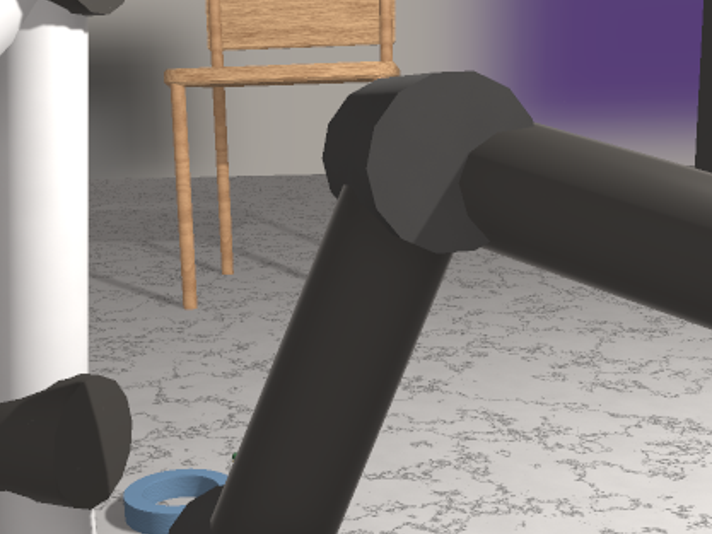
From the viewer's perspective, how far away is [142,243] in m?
2.806

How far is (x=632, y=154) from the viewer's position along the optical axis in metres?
0.431

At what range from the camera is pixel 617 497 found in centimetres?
95.9

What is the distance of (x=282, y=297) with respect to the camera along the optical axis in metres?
1.970

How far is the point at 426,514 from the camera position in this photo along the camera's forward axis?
3.029 ft
